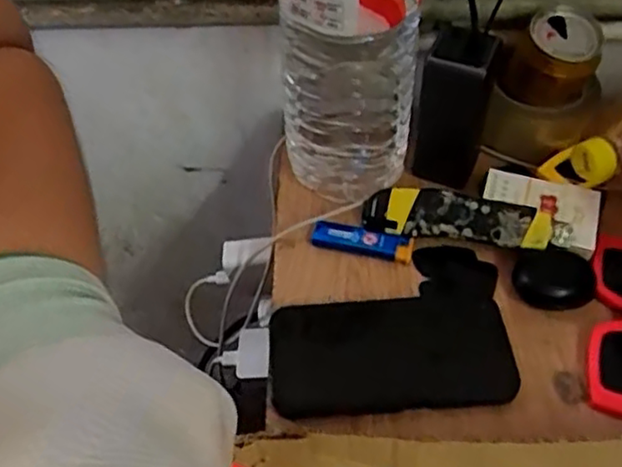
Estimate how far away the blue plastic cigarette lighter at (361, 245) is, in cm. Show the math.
Edge pixels: (311, 231), (412, 251)
Real size across the view ≈ 8.2 cm
Size in pixels = sqrt((412 - 311)^2 + (251 - 231)^2) = 103 px
Focal length ≈ 670 px
Depth = focal length * real size / size in pixels = 670 * 8.2 / 103 = 53.3 cm
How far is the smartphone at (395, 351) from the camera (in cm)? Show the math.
Edge pixels: (269, 365), (510, 346)
Real size across the view ≈ 17.0 cm
Size in pixels = sqrt((510 - 269)^2 + (365 - 346)^2) = 242 px
Depth = focal length * real size / size in pixels = 670 * 17.0 / 242 = 47.1 cm
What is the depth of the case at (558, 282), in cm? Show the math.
Edge pixels: (511, 277), (594, 277)
Real size across the view ≈ 6.2 cm
Size in pixels = 594 - 511 = 83 px
Depth = focal length * real size / size in pixels = 670 * 6.2 / 83 = 50.0 cm
